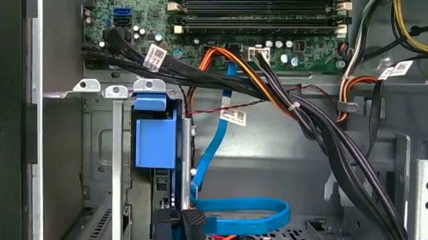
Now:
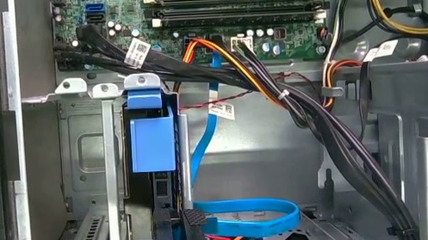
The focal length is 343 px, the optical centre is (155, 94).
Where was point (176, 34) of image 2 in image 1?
[196, 41]
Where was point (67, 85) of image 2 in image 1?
[83, 84]
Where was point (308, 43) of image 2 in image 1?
[328, 57]
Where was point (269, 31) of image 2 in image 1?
[288, 43]
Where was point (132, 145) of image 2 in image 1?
[136, 143]
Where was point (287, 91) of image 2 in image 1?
[297, 103]
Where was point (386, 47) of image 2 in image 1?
[400, 67]
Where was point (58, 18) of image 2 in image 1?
[88, 20]
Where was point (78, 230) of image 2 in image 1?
[91, 218]
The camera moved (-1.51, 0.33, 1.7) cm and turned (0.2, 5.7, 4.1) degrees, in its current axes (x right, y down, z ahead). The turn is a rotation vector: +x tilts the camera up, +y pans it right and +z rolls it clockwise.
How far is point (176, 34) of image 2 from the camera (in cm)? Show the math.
In image 1: (196, 41)
Lens distortion: small
Without the rotation = (196, 41) rotated by (-0.2, -5.7, -4.1) degrees = (158, 41)
Shift in x = 158 − 176 = -18 px
Pixels from centre = 158 − 155 = 3 px
Depth = (focal length × move right − pixels from centre × move ahead) / shift = (343 × (-1.51) − 3 × 1.7) / (-18) = (-517.93 − 5.1) / (-18) = -523.03 / (-18) = 29.1 cm
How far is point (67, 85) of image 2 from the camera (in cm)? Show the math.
In image 1: (83, 84)
Lens distortion: small
Without the rotation = (83, 84) rotated by (-0.2, -5.7, -4.1) degrees = (46, 92)
Shift in x = 46 − 67 = -21 px
Pixels from centre = 46 − 155 = -109 px
Depth = (focal length × move right − pixels from centre × move ahead) / shift = (343 × (-1.51) − (-109) × 1.7) / (-21) = (-517.93 − (-185.3)) / (-21) = -332.63 / (-21) = 15.8 cm
